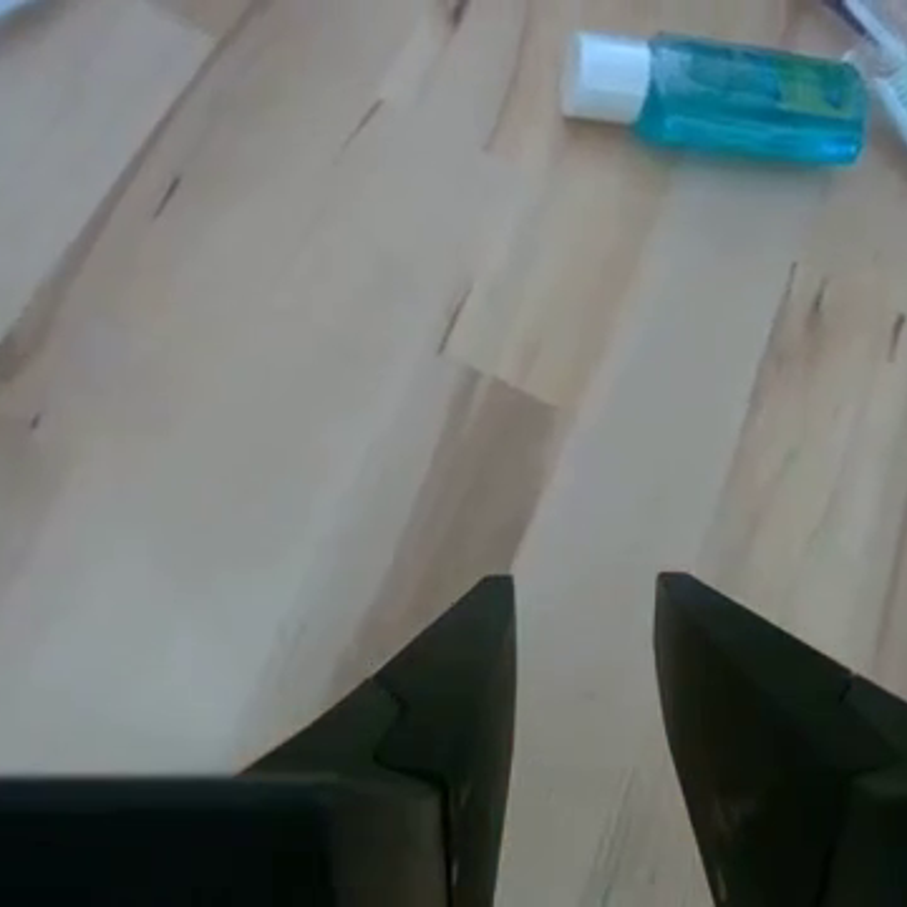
Prompt: Quick question: if the gripper goes left, does it move toward the white cap at (610, 59)?
A: Yes B: No
Response: B

Prompt: To reach the white cap at (610, 59), does the gripper need to move down or up in the image?
A: up B: down
Response: A

